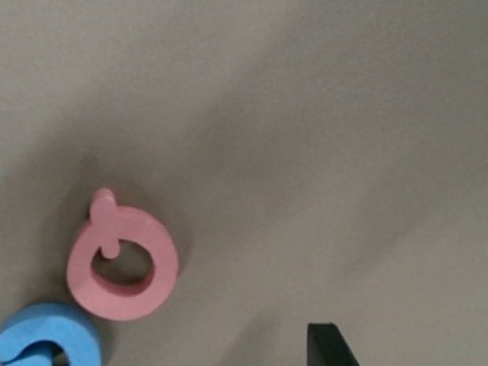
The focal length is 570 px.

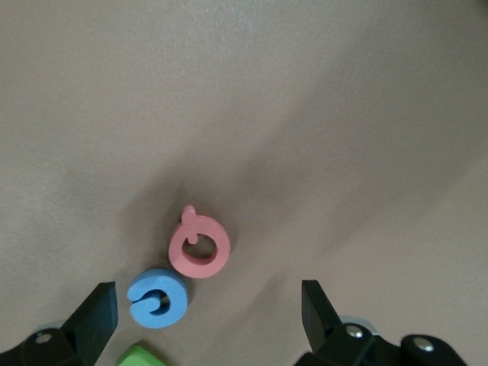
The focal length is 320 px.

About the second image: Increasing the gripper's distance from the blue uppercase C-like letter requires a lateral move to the right.
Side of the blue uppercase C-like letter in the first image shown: left.
